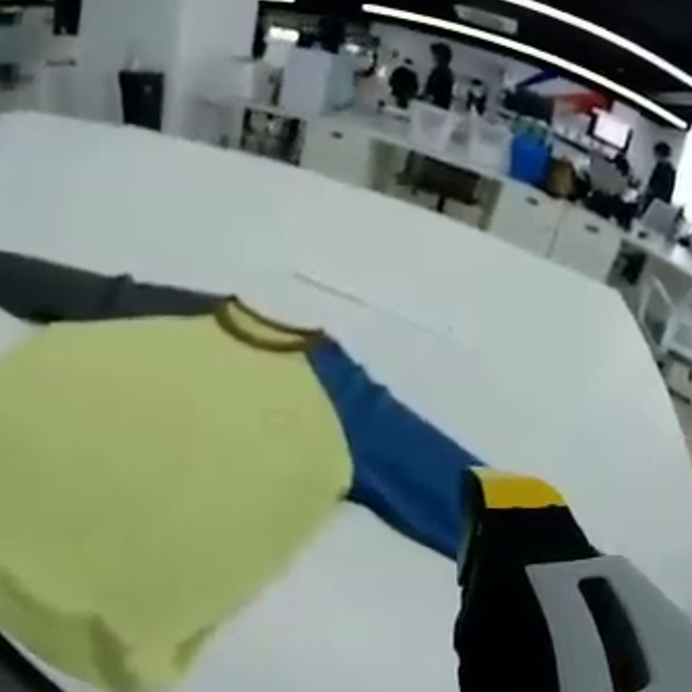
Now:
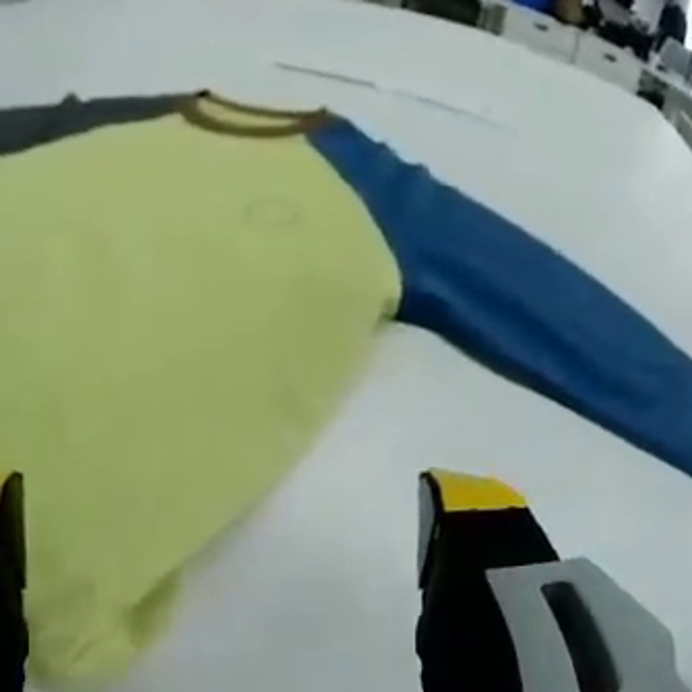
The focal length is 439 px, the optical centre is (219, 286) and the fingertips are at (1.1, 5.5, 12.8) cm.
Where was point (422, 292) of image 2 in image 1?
[366, 485]
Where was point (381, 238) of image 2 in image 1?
[344, 442]
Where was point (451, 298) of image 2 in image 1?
[385, 489]
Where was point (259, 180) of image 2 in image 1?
[268, 390]
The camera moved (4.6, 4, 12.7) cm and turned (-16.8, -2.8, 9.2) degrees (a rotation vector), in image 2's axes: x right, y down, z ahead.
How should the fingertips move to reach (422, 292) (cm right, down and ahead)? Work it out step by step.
In image 1: (366, 485)
Lens distortion: too large to triangulate
Estimated depth ≈ 21.0 cm
Right of the camera ≈ 10.5 cm
Down from the camera ≈ 0.3 cm
Offset = (right, down, depth) - fingertips = (10.5, 0.3, 21.0) - (1.1, 5.5, 12.8) = (9.4, -5.2, 8.2) cm
If I closed now, would that point be between the fingertips? no
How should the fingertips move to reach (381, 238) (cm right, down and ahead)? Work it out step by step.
In image 1: (344, 442)
Lens distortion: too large to triangulate
Estimated depth ≈ 24.5 cm
Right of the camera ≈ 9.5 cm
Down from the camera ≈ -2.8 cm
Offset = (right, down, depth) - fingertips = (9.5, -2.8, 24.5) - (1.1, 5.5, 12.8) = (8.4, -8.3, 11.7) cm
If I closed now, would that point be between the fingertips? no
